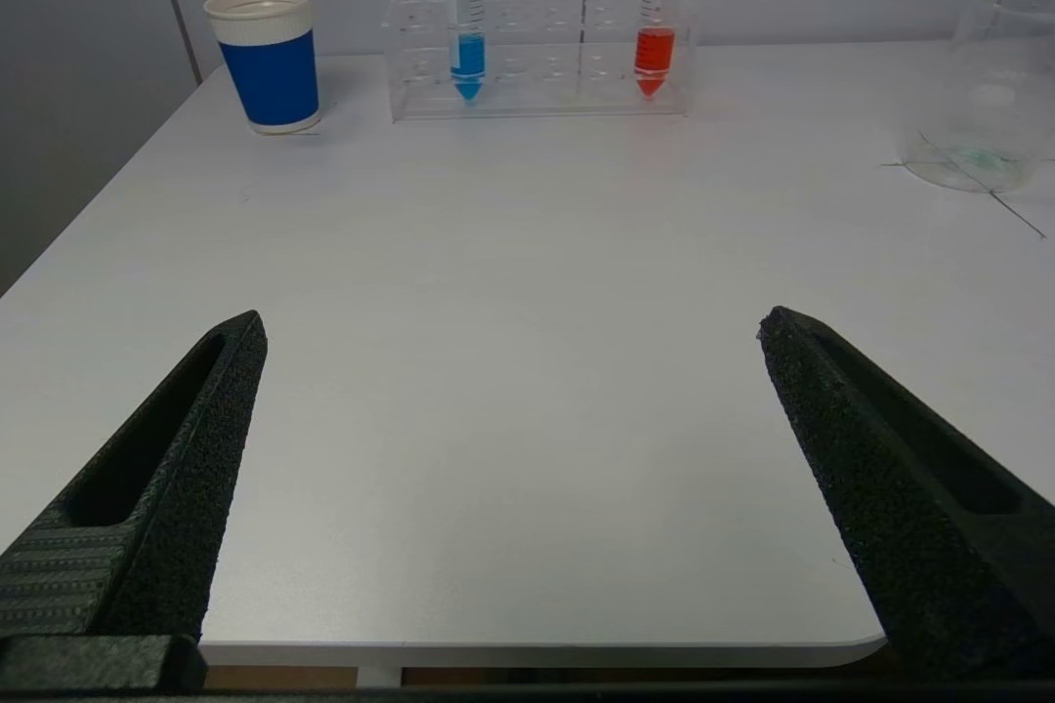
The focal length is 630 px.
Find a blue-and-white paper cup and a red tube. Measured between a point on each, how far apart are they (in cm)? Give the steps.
Blue-and-white paper cup: at (273, 67), depth ≈ 46.4 cm
Red tube: at (654, 59), depth ≈ 47.9 cm
Offset in the image plane ≈ 28.7 cm
Depth offset = 47.9 − 46.4 = 1.5 cm
Total distance = √(offset in the image plane² + depth offset²) = √(28.7² + 1.5²) = 28.7 cm
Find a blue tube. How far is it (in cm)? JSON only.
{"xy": [467, 64], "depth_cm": 49.0}
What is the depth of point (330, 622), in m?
0.212
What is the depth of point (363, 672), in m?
0.212
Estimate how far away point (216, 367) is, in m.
0.100
